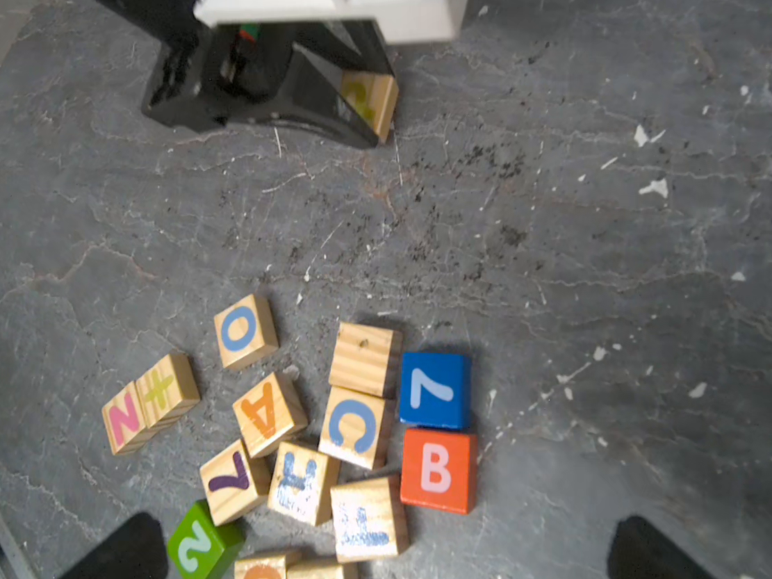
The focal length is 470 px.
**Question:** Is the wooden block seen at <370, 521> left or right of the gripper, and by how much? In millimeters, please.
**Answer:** 12 millimeters to the left.

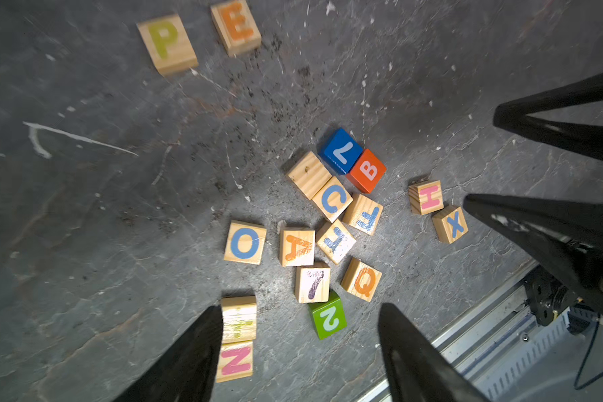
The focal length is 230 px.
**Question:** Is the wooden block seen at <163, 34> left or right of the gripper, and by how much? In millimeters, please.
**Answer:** 100 millimeters to the left.

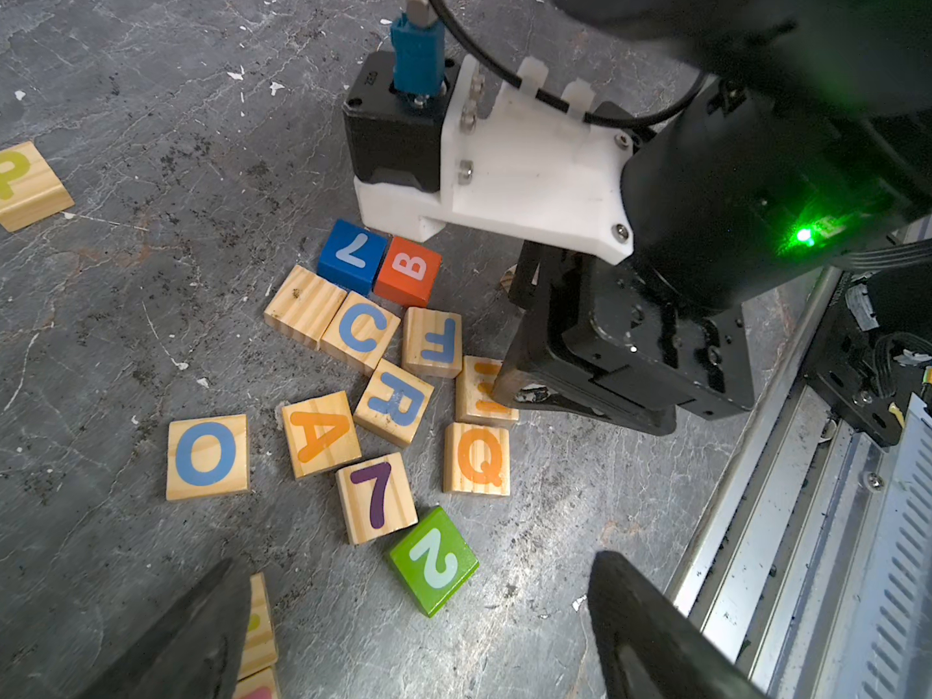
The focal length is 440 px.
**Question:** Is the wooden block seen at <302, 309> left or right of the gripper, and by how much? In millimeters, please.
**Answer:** 57 millimeters to the left.

